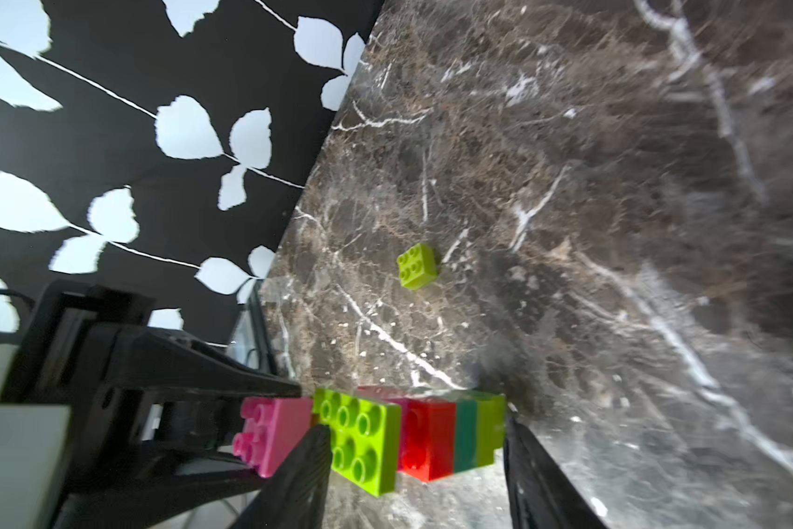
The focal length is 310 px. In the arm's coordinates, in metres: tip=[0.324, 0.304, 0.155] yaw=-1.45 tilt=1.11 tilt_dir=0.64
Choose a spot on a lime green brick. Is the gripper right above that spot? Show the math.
Lime green brick: pixel (363, 422)
Going straight down, the gripper lands at: (584, 424)
Gap right in the picture ≈ -0.051 m
Gap up in the picture ≈ 0.002 m
Picture right, in the arm's axes = (cos(yaw), sin(yaw)) = (cos(-1.45), sin(-1.45)) = (0.121, -0.993)
Picture up, in the arm's axes = (-sin(yaw), cos(yaw)) = (0.993, 0.121)
Move = gap right · picture right + gap up · picture up = -0.051 · (0.121, -0.993) + 0.002 · (0.993, 0.121) = (-0.004, 0.051) m
Target = tip + move = (0.324, 0.304) + (-0.004, 0.051) = (0.320, 0.355) m
Distance to move = √((-0.004)² + 0.051²) = 0.051 m
Lined up (within 0.02 m)? 0.051 ≥ 0.02, so no
